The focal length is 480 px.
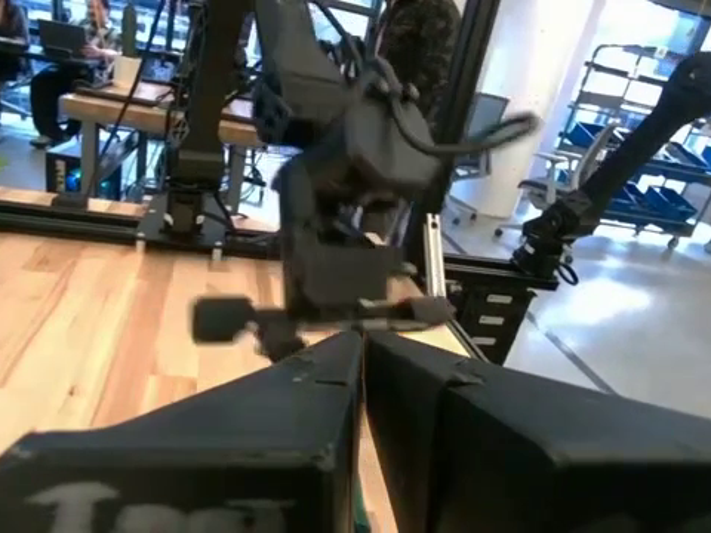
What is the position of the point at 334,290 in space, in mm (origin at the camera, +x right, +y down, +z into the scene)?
(-13, 14, 280)

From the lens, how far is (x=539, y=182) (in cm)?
383.7

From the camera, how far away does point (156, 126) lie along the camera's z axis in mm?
1801

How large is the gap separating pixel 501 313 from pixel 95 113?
1632 millimetres

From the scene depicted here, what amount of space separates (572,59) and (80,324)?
4278 millimetres

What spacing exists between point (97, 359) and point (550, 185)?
385.9cm

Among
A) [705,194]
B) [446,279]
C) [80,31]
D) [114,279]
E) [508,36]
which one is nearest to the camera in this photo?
[114,279]

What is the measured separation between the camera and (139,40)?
2.124m

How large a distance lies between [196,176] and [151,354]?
304 millimetres

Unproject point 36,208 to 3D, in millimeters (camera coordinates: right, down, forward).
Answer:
(-472, -87, 671)

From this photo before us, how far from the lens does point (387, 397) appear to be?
0.087 metres

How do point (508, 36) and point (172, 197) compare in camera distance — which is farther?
point (508, 36)

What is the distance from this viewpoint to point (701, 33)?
395.2cm

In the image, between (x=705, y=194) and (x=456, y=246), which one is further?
(x=705, y=194)

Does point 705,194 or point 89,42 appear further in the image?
point 705,194

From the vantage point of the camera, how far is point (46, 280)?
1.752ft

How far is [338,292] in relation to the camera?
0.281 metres

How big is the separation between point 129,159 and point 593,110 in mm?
3553

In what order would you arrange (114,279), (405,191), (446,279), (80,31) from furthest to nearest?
(80,31) → (446,279) → (114,279) → (405,191)

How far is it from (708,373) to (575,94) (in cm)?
238.8

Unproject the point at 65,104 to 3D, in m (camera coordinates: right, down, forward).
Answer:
(-1.062, -0.596, 1.675)

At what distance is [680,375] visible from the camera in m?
2.545

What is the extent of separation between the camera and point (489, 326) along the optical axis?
2.837 feet
